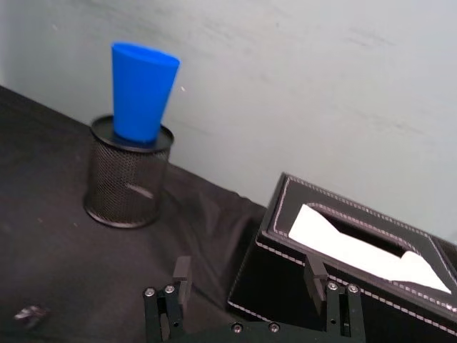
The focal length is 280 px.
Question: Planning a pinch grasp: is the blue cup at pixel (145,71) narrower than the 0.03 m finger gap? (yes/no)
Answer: No

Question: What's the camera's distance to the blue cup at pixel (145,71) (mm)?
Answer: 239 mm

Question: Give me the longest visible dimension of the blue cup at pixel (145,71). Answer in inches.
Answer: 3.7 in

